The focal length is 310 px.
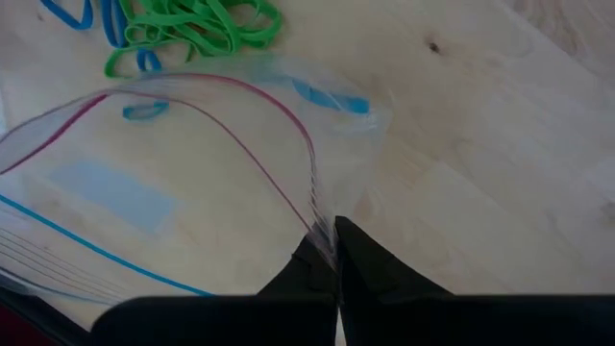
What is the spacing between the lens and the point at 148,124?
0.819 ft

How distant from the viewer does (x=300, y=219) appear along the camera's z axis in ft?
0.814

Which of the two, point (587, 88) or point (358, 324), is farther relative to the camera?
point (587, 88)

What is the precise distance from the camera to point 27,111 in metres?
0.276

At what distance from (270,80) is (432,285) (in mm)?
180

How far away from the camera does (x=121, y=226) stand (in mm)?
300

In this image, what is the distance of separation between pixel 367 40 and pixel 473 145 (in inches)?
3.66

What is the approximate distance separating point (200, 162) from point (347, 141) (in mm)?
121

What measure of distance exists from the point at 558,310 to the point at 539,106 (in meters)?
0.185

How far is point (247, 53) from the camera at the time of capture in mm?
207

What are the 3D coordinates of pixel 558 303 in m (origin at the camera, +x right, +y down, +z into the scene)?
(0.029, 0.015, 0.036)

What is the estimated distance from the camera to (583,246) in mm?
202

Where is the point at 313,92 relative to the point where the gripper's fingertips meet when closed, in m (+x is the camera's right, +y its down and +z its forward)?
(-0.007, -0.074, 0.097)

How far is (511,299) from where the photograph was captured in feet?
0.117

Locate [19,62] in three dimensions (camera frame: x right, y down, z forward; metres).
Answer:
(-0.243, -0.095, 0.259)

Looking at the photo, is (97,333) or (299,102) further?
(299,102)

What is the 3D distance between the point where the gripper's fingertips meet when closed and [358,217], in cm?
12.8

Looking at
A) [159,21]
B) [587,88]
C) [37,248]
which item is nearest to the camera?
[587,88]

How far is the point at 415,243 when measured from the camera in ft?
0.756

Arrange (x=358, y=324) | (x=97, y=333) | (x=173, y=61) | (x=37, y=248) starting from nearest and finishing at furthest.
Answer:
(x=97, y=333) → (x=358, y=324) → (x=173, y=61) → (x=37, y=248)

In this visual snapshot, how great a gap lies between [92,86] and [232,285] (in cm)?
20.8

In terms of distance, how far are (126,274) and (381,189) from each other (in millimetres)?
281

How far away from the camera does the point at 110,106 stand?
0.828 feet

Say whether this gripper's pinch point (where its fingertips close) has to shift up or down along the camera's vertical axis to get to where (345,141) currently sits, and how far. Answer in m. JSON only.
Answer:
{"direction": "up", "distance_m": 0.042}

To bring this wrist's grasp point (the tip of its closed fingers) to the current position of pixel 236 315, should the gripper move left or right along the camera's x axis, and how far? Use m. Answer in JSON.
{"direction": "left", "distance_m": 0.018}

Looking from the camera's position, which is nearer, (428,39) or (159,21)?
(428,39)

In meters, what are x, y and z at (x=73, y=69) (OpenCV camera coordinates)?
(-0.191, -0.086, 0.248)
